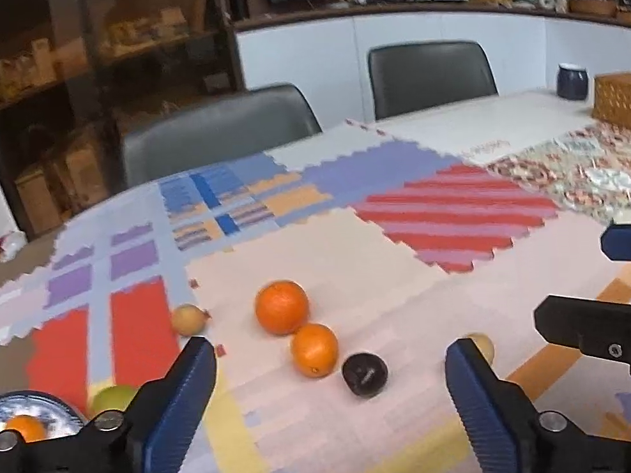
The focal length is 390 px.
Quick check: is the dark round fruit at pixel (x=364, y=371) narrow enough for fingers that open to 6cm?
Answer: yes
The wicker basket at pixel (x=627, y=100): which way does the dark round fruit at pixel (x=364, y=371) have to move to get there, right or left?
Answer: right
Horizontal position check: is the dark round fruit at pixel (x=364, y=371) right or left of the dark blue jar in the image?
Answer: left
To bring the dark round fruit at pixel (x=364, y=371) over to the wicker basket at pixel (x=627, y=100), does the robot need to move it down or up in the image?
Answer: up
